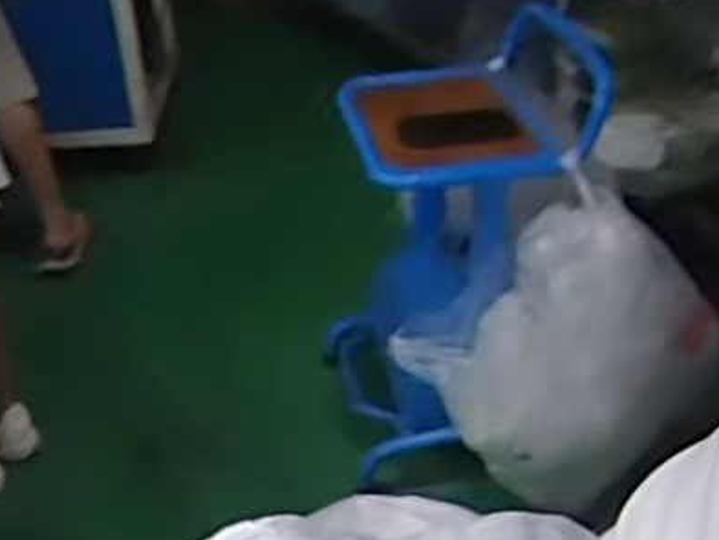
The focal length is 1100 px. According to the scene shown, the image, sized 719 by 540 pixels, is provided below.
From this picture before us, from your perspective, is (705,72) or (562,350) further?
(705,72)

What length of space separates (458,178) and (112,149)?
1318 mm

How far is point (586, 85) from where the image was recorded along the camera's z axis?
2.262 meters

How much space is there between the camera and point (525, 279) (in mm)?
1491

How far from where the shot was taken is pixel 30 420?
1828 mm

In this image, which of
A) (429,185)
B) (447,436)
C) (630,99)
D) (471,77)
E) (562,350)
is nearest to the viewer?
(562,350)

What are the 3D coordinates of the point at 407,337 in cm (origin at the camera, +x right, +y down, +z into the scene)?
(6.3, 9.1, 148.1)

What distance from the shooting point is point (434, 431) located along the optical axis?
5.712ft

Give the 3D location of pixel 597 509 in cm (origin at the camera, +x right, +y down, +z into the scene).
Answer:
(32.1, 32.4, 150.8)

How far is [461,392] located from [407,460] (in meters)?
0.345

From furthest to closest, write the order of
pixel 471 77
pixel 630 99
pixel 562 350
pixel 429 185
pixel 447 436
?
pixel 630 99 → pixel 471 77 → pixel 447 436 → pixel 429 185 → pixel 562 350

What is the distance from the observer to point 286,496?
2.109m

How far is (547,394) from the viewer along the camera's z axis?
1.430 m

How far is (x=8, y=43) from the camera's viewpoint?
7.587ft

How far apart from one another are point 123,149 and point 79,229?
42.2cm

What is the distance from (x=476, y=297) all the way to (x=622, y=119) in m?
0.813

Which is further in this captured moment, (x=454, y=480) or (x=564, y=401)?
(x=454, y=480)

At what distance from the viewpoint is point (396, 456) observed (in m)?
1.748

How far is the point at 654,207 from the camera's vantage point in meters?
2.151

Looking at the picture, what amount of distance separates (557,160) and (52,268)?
49.89 inches

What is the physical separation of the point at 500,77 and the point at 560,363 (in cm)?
72.5

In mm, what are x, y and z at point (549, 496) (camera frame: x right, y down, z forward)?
(262, 313, 1535)

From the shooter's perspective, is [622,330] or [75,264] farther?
[75,264]
